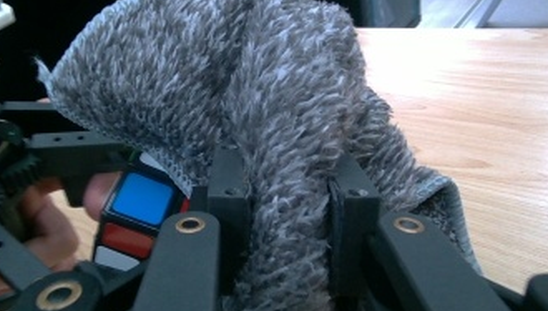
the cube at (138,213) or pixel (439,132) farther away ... pixel (439,132)
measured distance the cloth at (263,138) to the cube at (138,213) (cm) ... 7
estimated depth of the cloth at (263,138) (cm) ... 8
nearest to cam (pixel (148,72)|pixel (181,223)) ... pixel (181,223)
